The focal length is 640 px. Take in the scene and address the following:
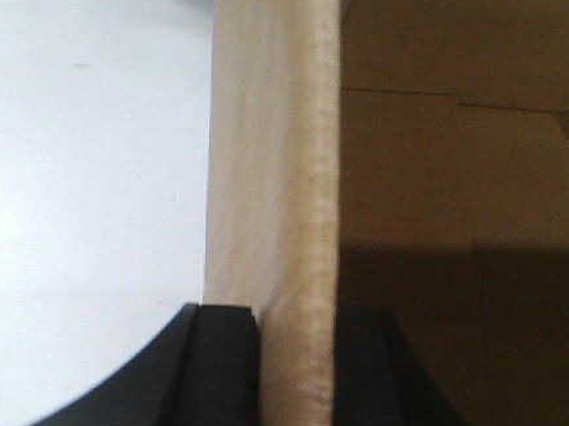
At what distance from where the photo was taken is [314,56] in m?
0.094

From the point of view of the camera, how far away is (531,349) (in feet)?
1.141

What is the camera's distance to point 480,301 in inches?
13.81

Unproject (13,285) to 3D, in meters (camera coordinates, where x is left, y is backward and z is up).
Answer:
(0.193, -0.460, -0.052)

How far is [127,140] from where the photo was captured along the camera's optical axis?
1.805ft

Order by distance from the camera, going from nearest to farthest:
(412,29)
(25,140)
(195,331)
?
(195,331) → (412,29) → (25,140)

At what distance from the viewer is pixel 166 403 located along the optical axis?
80 millimetres

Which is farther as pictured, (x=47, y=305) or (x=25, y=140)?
(x=25, y=140)

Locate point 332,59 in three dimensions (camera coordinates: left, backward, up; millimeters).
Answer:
(-7, -93, 22)

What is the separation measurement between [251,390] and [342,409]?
0.047 ft

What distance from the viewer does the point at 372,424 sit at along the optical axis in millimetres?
82

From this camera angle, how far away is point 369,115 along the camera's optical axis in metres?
0.368

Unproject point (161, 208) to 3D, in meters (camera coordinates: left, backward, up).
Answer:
(0.100, -0.520, 0.004)

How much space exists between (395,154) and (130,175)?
250 millimetres

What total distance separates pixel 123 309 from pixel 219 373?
0.391 metres

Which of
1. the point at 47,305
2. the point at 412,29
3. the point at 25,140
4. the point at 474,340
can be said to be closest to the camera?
the point at 412,29

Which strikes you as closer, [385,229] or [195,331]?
[195,331]

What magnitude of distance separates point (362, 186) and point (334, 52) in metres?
0.275

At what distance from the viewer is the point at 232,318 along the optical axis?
0.108 meters

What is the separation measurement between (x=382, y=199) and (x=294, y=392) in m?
0.287

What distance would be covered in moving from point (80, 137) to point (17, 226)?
97 millimetres

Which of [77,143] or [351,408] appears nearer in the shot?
[351,408]

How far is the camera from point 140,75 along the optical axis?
23.30 inches
